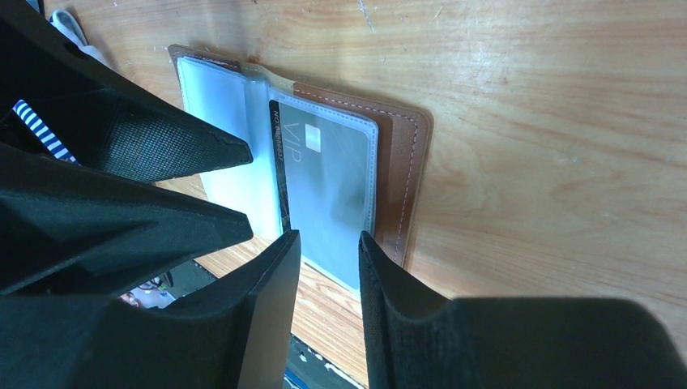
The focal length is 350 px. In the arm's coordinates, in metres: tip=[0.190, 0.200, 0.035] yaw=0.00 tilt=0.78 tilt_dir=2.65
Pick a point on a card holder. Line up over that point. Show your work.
Card holder: pixel (304, 188)
Where the gripper would land: (347, 224)
Offset right in the picture ≈ -0.025 m
Offset up in the picture ≈ 0.010 m
Picture right, in the arm's axes = (cos(yaw), sin(yaw)) = (cos(0.00), sin(0.00)) = (1.000, 0.000)
Picture up, in the arm's axes = (-sin(yaw), cos(yaw)) = (0.000, 1.000)
Move = offset right × picture right + offset up × picture up = -0.025 × (1.000, 0.000) + 0.010 × (0.000, 1.000) = (-0.025, 0.010) m
Goal = tip + move = (0.190, 0.200) + (-0.025, 0.010) = (0.165, 0.210) m
Distance to move = √((-0.025)² + 0.010²) = 0.027 m
Lined up already (within 0.02 m)? 0.027 ≥ 0.02, so no
